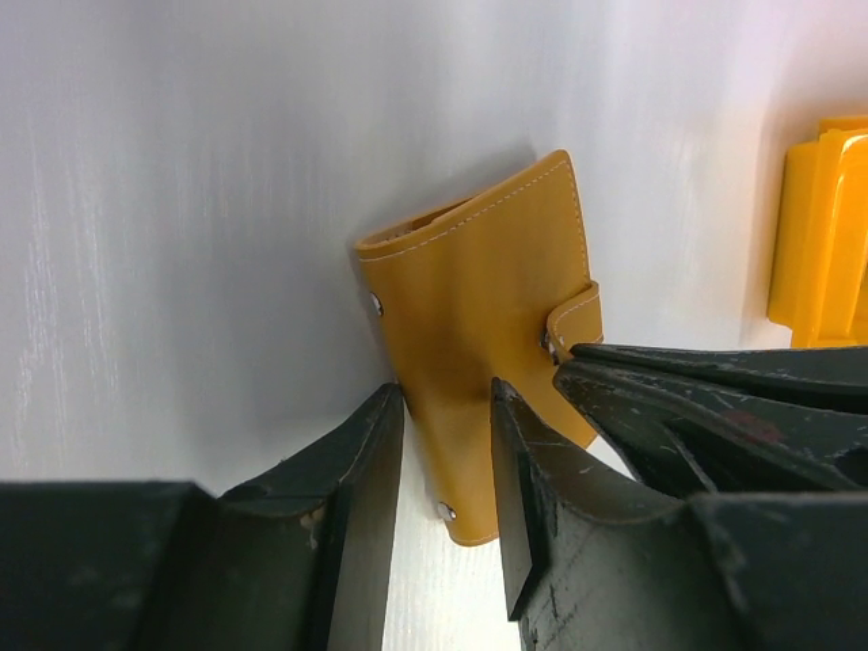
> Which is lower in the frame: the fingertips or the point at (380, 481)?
the point at (380, 481)
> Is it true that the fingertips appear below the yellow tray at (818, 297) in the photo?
yes
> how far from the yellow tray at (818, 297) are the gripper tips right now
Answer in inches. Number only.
9.2
